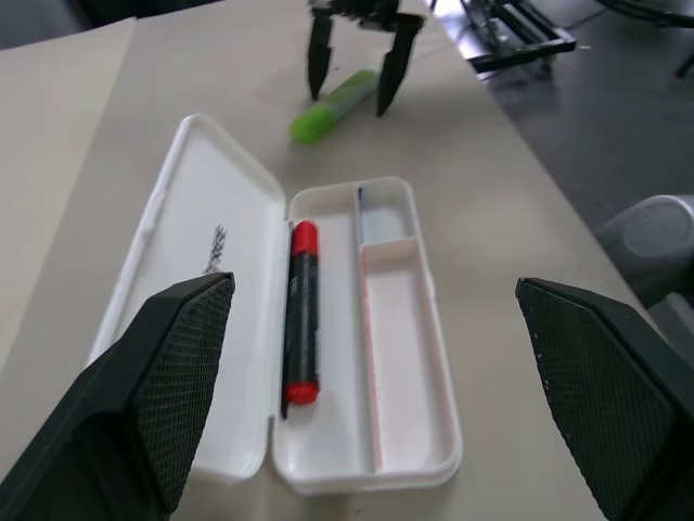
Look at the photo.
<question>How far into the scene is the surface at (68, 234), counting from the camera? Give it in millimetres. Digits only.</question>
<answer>366</answer>
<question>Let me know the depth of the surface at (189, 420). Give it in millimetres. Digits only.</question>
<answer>74</answer>
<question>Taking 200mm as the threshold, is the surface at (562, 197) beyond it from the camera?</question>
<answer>yep</answer>
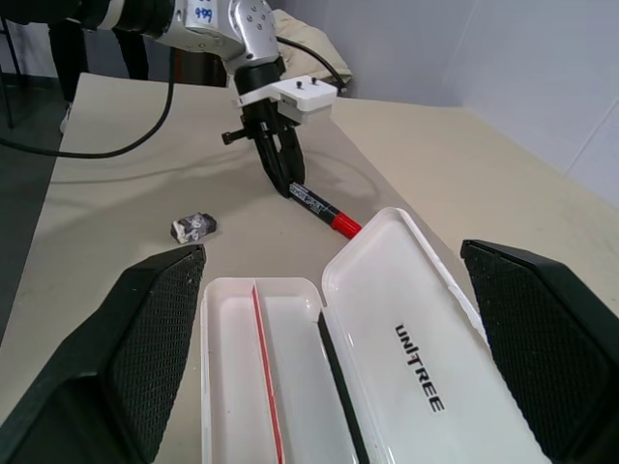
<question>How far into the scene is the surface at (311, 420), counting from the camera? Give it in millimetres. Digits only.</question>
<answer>229</answer>
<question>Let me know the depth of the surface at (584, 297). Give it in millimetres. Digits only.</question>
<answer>68</answer>
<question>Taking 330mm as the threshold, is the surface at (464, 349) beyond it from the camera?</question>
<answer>nope</answer>
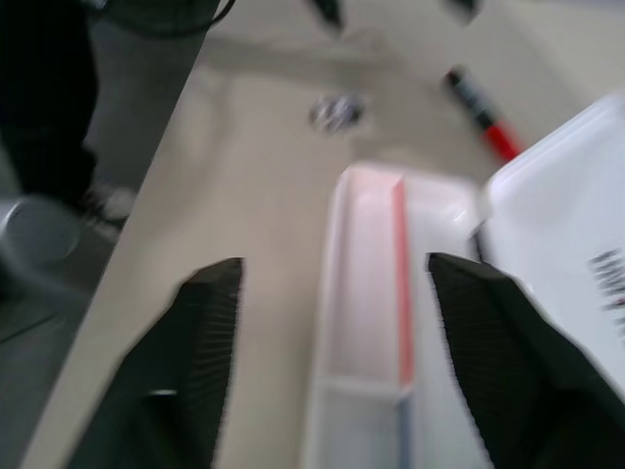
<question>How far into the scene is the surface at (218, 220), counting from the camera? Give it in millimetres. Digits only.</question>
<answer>234</answer>
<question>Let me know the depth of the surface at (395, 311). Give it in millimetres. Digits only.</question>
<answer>202</answer>
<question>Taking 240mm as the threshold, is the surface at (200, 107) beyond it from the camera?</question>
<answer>yep</answer>
